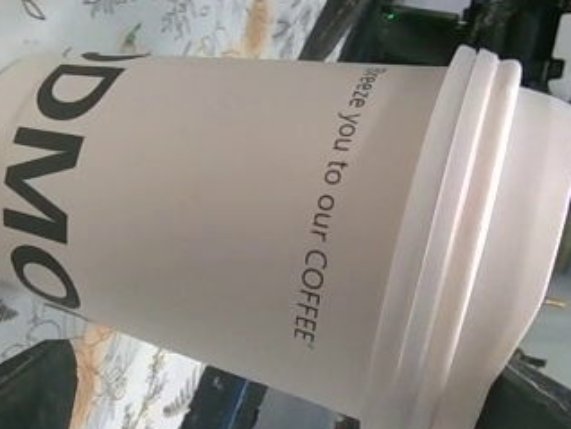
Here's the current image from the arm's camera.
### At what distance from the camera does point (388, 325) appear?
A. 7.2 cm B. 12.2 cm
B.

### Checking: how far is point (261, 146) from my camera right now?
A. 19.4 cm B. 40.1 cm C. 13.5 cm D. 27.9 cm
C.

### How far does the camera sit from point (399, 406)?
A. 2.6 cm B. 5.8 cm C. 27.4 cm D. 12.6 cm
D.

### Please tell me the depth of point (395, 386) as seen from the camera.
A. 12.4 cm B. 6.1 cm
A.

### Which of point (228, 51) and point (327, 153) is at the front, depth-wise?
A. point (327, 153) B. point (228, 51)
A.

